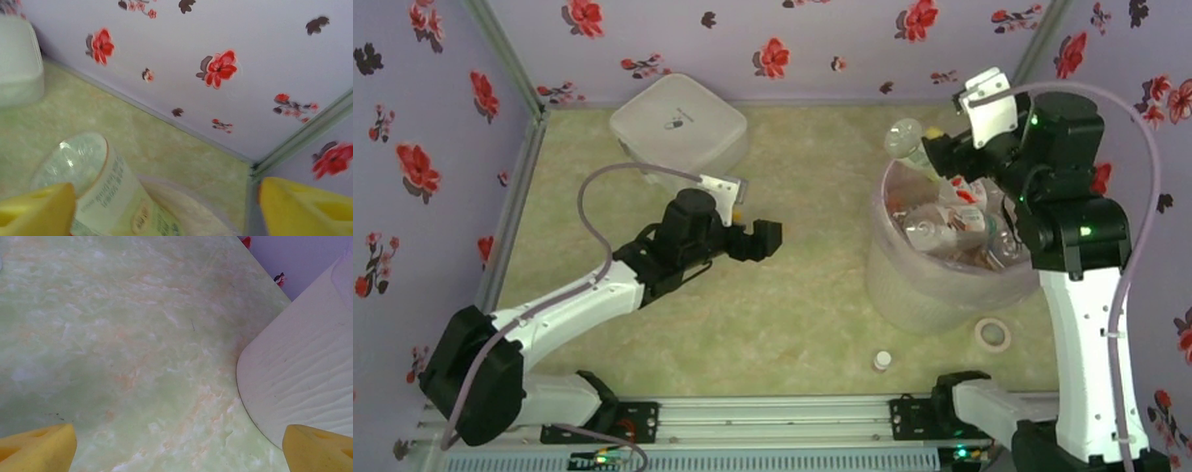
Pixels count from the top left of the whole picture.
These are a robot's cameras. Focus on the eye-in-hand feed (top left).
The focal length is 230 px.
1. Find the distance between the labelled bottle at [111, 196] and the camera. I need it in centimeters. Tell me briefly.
It's roughly 15.5 centimetres from the lens.
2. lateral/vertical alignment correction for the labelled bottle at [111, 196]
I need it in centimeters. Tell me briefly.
Correction is 3.7 centimetres to the left and 5.1 centimetres down.
